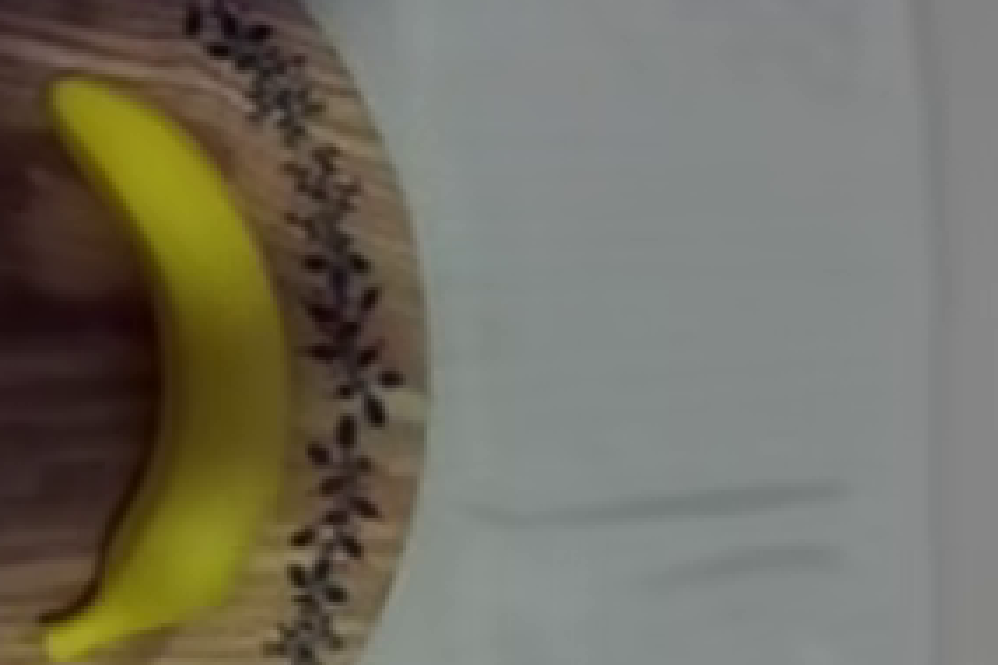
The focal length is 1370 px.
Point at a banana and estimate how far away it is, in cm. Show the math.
Position in the image: (211, 369)
Endpoints: (165, 629), (171, 122)
Span in the image = √((171 − 165)² + (629 − 122)²) = 507 px
Real span ≈ 12.7 cm
Depth = focal length × real span / span in the image = 1370 × 12.7 / 507 = 34.3 cm
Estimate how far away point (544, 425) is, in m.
0.401
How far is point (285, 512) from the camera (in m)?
0.367
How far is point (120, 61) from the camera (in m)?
0.336
